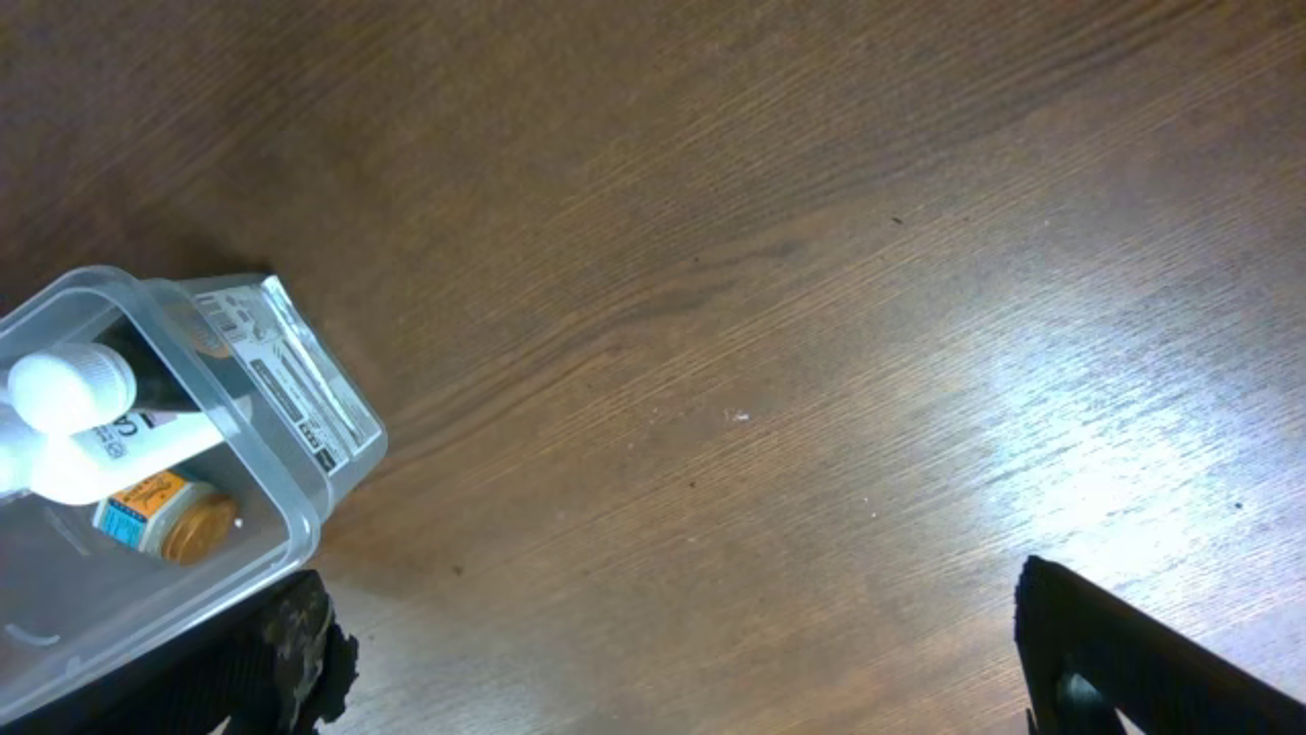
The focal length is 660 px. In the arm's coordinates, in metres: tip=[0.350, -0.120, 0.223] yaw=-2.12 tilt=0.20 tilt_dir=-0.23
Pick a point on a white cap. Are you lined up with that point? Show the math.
White cap: pixel (70, 380)
Where the gripper would land: (680, 322)
Offset right in the picture ≈ -0.205 m
Offset up in the picture ≈ -0.002 m
Picture right, in the arm's axes = (cos(yaw), sin(yaw)) = (cos(-2.12), sin(-2.12)) = (-0.522, -0.853)
Picture up, in the arm's axes = (-sin(yaw), cos(yaw)) = (0.853, -0.522)
Move = offset right * picture right + offset up * picture up = -0.205 * (-0.522, -0.853) + (-0.002) * (0.853, -0.522) = (0.105, 0.176) m
Target = tip + move = (0.350, -0.120) + (0.105, 0.176) = (0.455, 0.056) m
Distance to move = sqrt(0.105^2 + 0.176^2) = 0.205 m
Lined up (within 0.02 m)? 0.205 >= 0.02, so no
